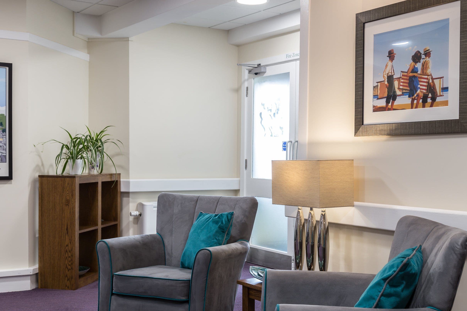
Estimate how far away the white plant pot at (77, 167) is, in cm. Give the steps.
Edges: (67, 164), (84, 164)
Physical size ≈ 15.5 cm
Size in the image = 84 - 67 = 17 px
Focal length ≈ 430 px
Depth = focal length × physical size / size in the image = 430 × 15.5 / 17 = 392.1 cm
